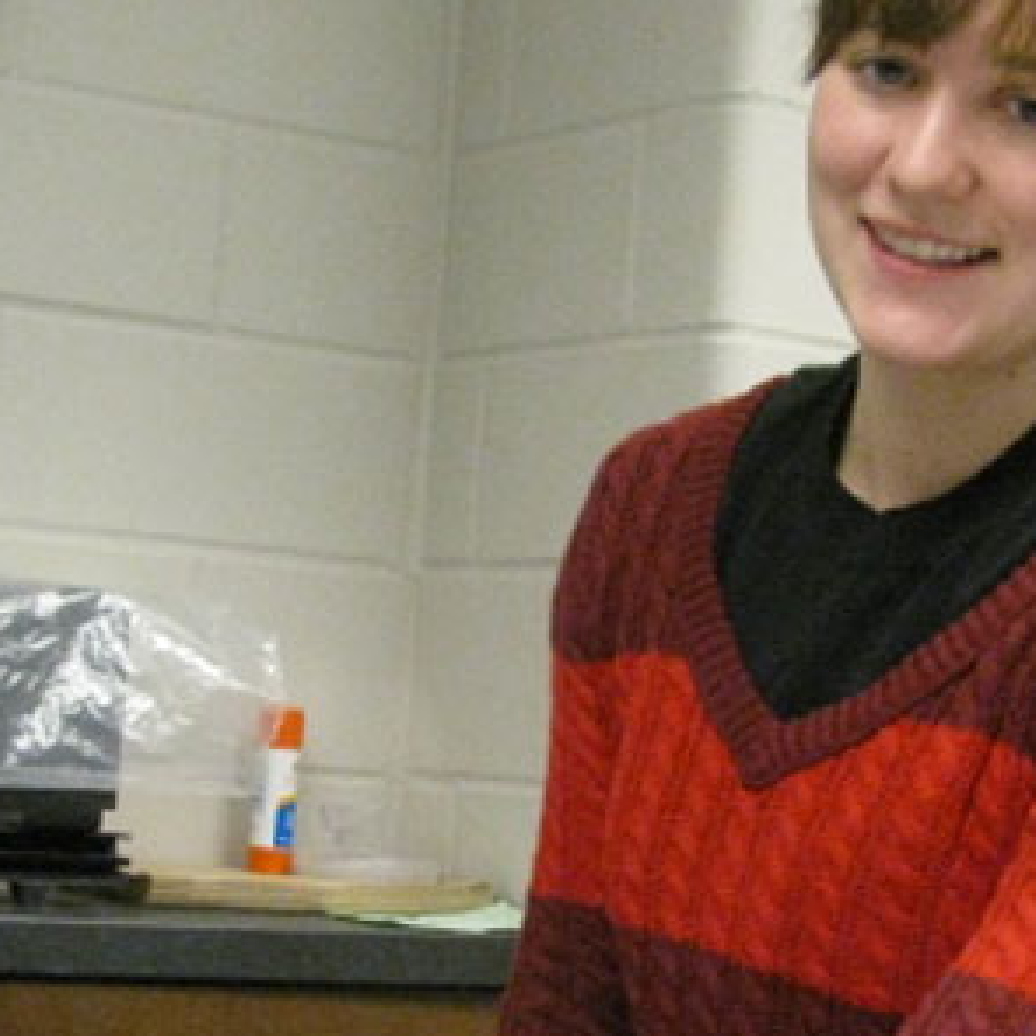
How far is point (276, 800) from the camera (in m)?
2.178
